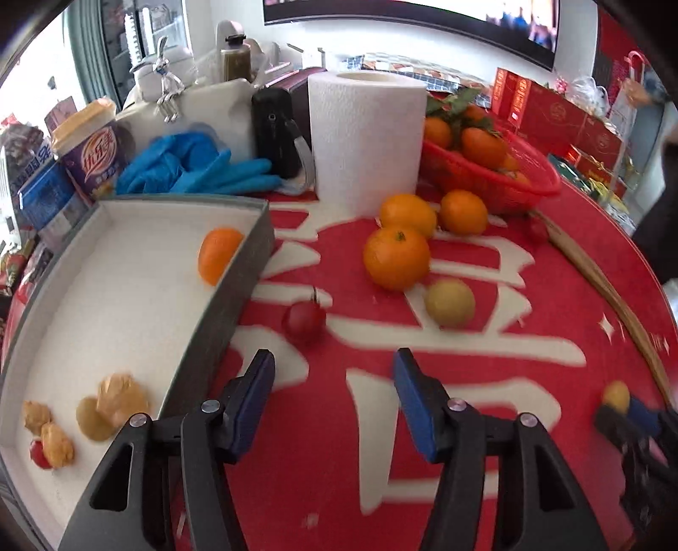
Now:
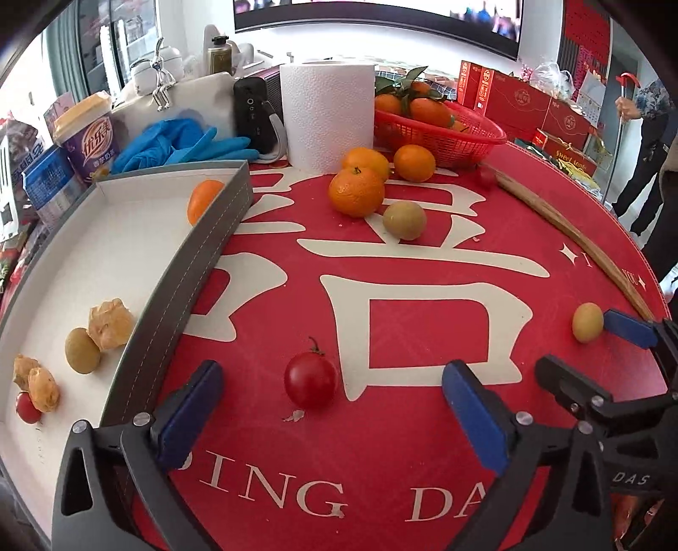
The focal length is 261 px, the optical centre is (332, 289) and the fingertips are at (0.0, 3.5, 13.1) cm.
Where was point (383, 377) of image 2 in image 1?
[401, 491]
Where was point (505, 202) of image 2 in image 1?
[552, 262]
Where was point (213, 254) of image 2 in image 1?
[229, 326]
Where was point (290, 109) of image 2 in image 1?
[319, 135]
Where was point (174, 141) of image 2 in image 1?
[183, 159]
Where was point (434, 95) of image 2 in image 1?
[489, 125]
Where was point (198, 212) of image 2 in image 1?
[215, 272]
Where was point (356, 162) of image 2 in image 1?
[398, 215]
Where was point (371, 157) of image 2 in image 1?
[416, 210]
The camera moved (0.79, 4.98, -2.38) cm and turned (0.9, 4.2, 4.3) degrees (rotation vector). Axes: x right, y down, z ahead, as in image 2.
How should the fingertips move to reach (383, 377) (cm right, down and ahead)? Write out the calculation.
Same point in image 1: (401, 491)
Lens distortion: too large to triangulate
Depth ≈ 11.3 cm
Right of the camera ≈ 2.3 cm
Down from the camera ≈ 4.0 cm
From the fingertips = (right, down, depth) − fingertips = (2.3, 4.0, 11.3) − (0.0, 3.5, 13.1) = (2.3, 0.5, -1.8) cm
Between the fingers? maybe
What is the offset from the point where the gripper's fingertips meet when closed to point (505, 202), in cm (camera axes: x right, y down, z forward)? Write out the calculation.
Same point in image 1: (552, 262)
Lens distortion: too large to triangulate
Depth ≈ 20.2 cm
Right of the camera ≈ 16.8 cm
Down from the camera ≈ -8.4 cm
From the fingertips = (right, down, depth) − fingertips = (16.8, -8.4, 20.2) − (0.0, 3.5, 13.1) = (16.8, -11.9, 7.1) cm
Between the fingers? no
